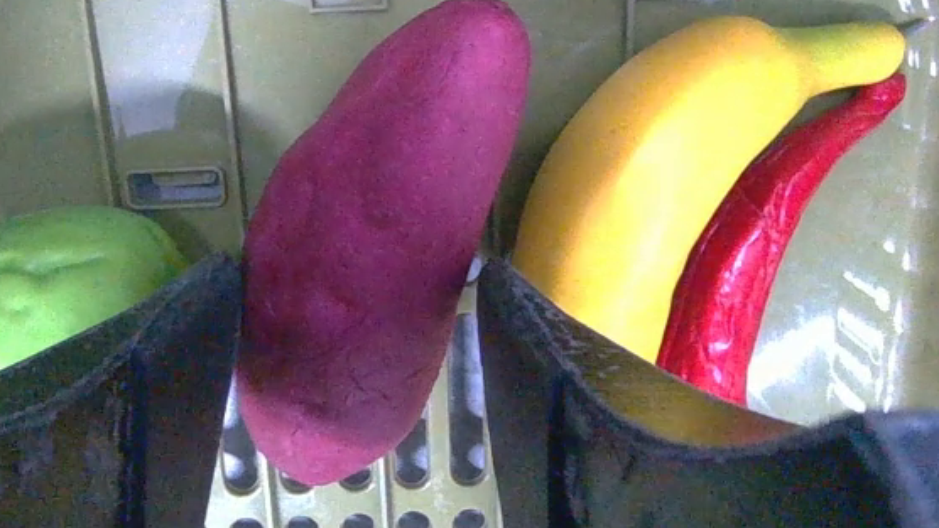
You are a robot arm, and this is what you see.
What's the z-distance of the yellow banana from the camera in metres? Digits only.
0.143

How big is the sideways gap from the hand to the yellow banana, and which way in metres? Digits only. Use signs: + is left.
-0.058

